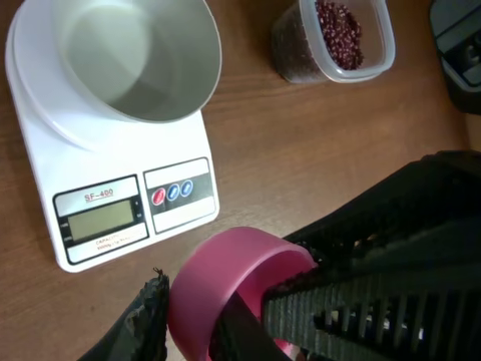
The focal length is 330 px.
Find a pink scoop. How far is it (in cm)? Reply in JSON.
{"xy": [246, 260], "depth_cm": 8.7}
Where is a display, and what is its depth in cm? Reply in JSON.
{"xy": [91, 222], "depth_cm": 25.2}
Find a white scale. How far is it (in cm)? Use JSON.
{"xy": [125, 174], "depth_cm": 26.6}
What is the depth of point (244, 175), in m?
0.362
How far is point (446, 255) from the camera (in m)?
0.083
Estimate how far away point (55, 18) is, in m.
0.222
